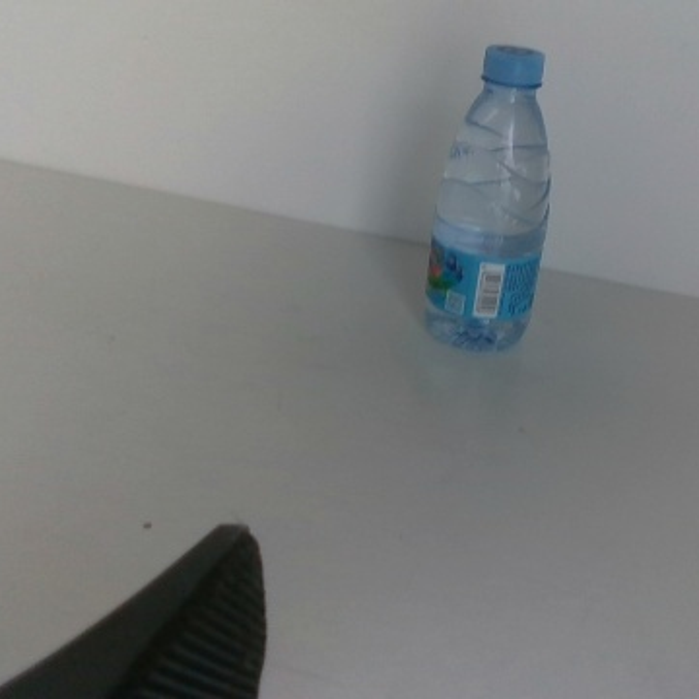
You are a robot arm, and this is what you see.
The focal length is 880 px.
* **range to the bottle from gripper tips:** 38 centimeters
